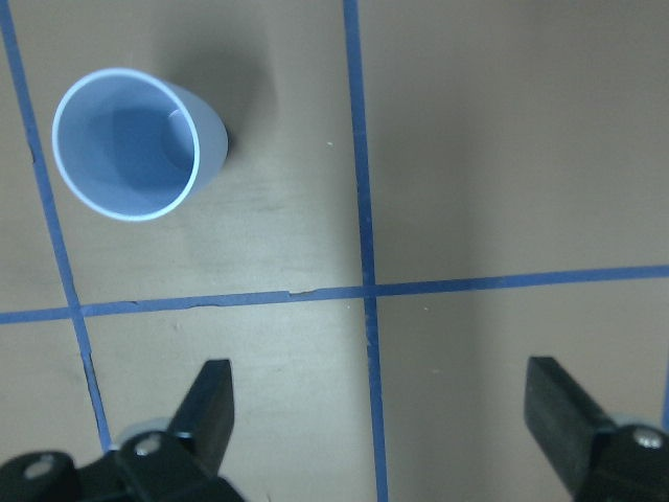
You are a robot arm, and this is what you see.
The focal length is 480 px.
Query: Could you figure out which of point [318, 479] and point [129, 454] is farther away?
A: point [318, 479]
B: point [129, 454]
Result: A
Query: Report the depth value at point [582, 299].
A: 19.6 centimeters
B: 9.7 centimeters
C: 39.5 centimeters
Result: C
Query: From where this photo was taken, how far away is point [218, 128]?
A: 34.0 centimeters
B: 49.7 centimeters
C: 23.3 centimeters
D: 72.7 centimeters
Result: A
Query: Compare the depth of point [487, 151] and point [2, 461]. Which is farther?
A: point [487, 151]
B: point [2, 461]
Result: B
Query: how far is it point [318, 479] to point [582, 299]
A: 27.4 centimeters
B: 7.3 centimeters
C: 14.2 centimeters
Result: A
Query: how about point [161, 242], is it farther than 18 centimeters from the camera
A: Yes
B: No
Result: A
